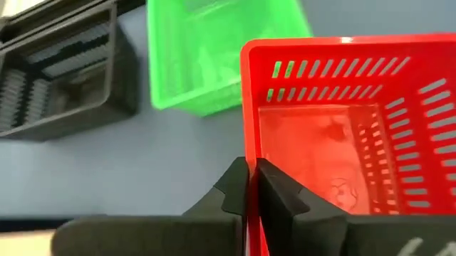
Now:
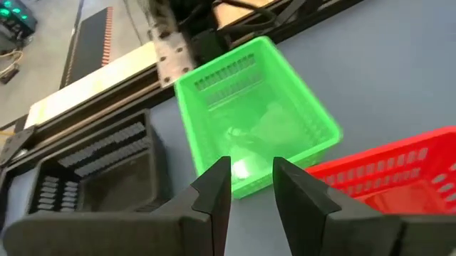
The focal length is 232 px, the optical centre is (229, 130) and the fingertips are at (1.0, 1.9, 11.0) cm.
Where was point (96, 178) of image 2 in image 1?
[69, 80]
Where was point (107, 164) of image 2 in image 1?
[77, 67]
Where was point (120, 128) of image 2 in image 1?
[84, 25]
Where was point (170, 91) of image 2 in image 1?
out of view
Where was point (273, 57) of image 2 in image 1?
out of view
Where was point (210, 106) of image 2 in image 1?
[193, 12]
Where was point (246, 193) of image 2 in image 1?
[208, 112]
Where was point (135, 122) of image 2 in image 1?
[100, 22]
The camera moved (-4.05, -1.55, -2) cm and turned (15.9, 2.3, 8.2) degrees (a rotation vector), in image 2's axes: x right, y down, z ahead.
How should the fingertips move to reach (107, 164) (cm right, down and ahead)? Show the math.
In image 1: (77, 67)
Lens distortion: small
Corrected for the turn = (77, 67) rotated by (-15.9, -2.3, -8.2) degrees = (64, 155)
Shift in x = 64 - 107 = -43 px
Pixels from centre = 64 - 229 = -165 px
Depth = (focal length · move right - pixels from centre · move ahead) / shift = (232 · (-4.05) - (-165) · (-2)) / (-43) = (-939.6 - 330) / (-43) = -1269.6 / (-43) = 29.5 cm
Right of the camera ≈ -15.8 cm
Down from the camera ≈ 4.4 cm
Offset = (right, down, depth) - fingertips = (-15.8, 4.4, 29.5) - (1.0, 1.9, 11.0) = (-16.8, 2.5, 18.5) cm
Between the fingers? no
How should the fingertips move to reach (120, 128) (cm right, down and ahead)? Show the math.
In image 1: (84, 25)
Lens distortion: small
Corrected for the turn = (84, 25) rotated by (-15.9, -2.3, -8.2) degrees = (73, 114)
Shift in x = 73 - 120 = -47 px
Pixels from centre = 73 - 229 = -156 px
Depth = (focal length · move right - pixels from centre · move ahead) / shift = (232 · (-4.05) - (-156) · (-2)) / (-47) = (-939.6 - 312) / (-47) = -1251.6 / (-47) = 26.6 cm
Right of the camera ≈ -12.7 cm
Down from the camera ≈ -0.2 cm
Offset = (right, down, depth) - fingertips = (-12.7, -0.2, 26.6) - (1.0, 1.9, 11.0) = (-13.7, -2.1, 15.6) cm
Between the fingers? no
